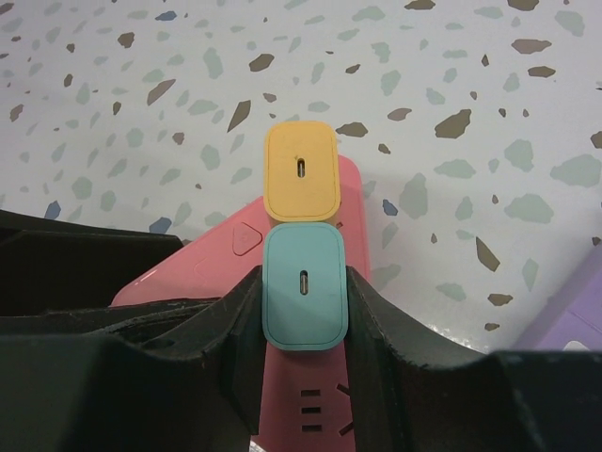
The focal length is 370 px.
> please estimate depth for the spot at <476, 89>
The camera is 21.7 centimeters from the spot at <476, 89>.
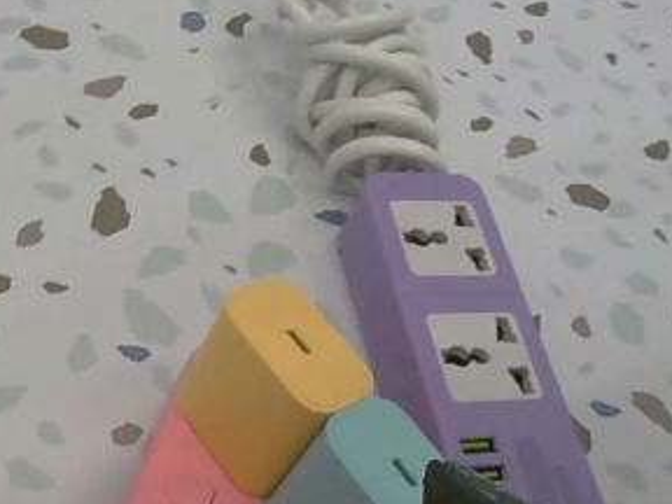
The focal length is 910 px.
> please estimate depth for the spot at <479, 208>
The camera is 35.0 centimeters from the spot at <479, 208>.
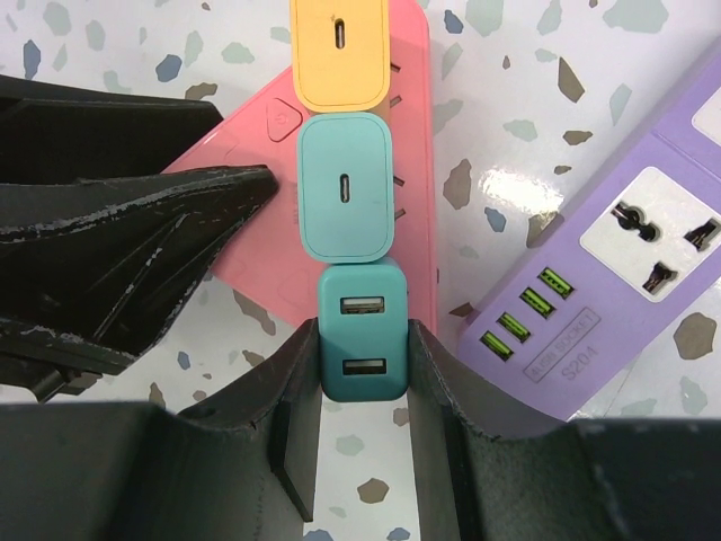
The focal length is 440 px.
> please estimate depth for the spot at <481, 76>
The camera is 18.4 centimeters from the spot at <481, 76>.
